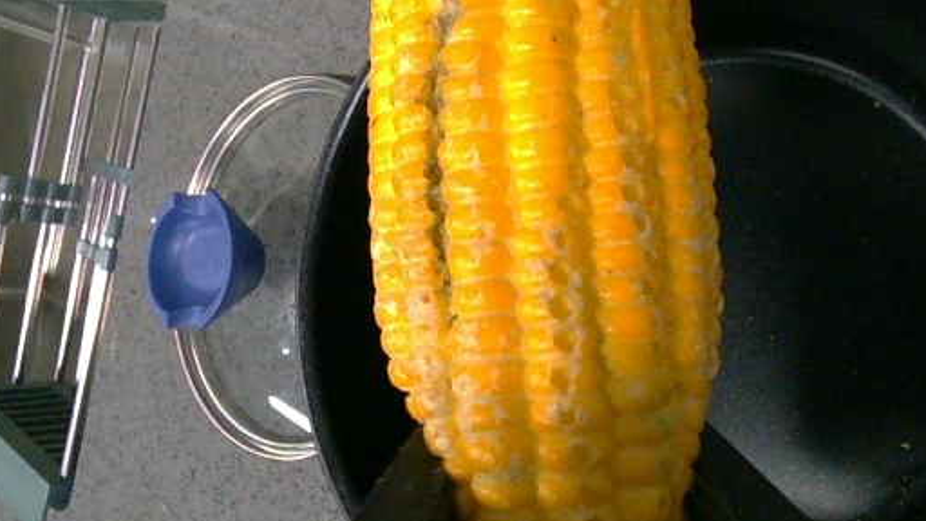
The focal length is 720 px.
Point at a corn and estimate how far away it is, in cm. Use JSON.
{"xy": [534, 170], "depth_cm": 7.9}
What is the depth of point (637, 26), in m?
0.084
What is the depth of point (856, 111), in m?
0.197
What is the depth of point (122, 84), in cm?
46.1
